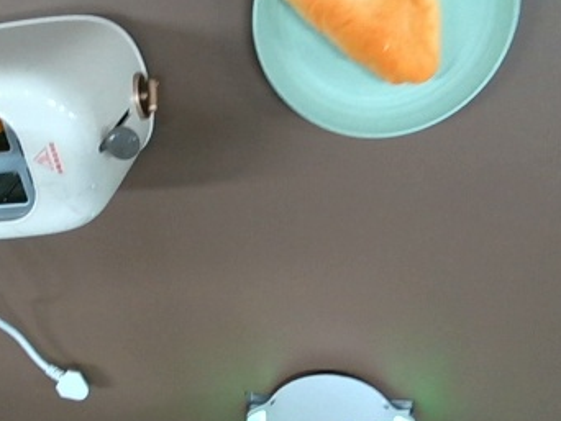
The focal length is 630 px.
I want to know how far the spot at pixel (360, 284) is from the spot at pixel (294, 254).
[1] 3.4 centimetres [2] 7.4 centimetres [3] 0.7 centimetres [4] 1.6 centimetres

[2] 7.4 centimetres

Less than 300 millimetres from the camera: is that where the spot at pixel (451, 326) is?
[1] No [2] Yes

[1] No

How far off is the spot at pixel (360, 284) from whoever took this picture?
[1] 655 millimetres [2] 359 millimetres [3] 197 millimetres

[1] 655 millimetres

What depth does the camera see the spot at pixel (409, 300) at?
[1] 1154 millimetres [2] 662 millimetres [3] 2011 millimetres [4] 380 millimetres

[2] 662 millimetres

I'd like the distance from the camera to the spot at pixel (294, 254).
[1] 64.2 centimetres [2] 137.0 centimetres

[1] 64.2 centimetres

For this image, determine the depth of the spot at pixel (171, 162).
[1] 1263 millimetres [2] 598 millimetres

[2] 598 millimetres

